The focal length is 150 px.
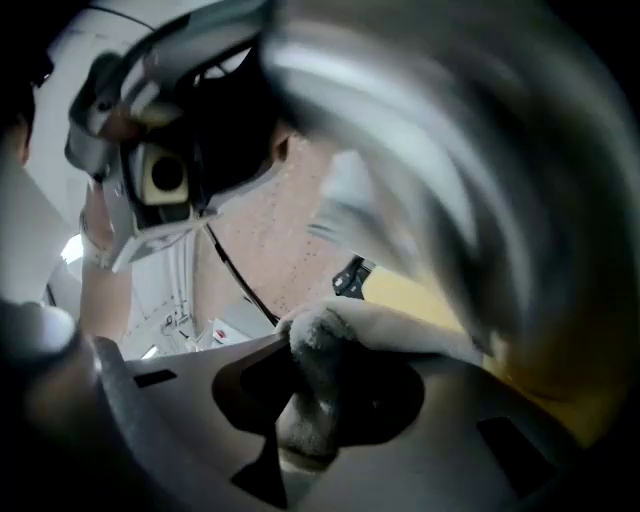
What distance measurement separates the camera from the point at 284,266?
5.733 ft

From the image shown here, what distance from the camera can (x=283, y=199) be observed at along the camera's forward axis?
1471 millimetres

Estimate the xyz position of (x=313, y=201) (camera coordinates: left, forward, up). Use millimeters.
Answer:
(67, 1439, 547)

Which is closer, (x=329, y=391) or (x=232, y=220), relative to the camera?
(x=329, y=391)

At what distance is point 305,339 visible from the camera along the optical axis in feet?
0.270

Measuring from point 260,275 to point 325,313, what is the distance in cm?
193.6

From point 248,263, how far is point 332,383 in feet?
6.455

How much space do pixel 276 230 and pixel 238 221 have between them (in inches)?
19.60

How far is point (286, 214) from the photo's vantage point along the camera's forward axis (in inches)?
60.01

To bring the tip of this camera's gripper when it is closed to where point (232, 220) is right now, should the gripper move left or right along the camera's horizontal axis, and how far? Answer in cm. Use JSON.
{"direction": "left", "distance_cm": 104.0}

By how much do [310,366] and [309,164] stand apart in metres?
1.556

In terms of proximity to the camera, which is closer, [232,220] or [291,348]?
[291,348]

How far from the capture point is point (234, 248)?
1765 millimetres

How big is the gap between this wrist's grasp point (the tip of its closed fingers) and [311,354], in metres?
0.026

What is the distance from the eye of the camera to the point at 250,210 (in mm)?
1558

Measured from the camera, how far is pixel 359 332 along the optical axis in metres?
0.084

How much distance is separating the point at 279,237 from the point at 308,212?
1.420 feet

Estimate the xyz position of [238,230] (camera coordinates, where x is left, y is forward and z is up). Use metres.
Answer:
(0.980, 1.666, 0.315)

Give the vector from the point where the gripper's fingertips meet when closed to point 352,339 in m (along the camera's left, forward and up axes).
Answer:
(-0.027, -0.023, 0.003)

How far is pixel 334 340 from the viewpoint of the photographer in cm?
8.5

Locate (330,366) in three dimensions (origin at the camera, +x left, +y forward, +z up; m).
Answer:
(-0.006, 0.082, -0.068)

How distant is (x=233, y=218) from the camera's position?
1.618m
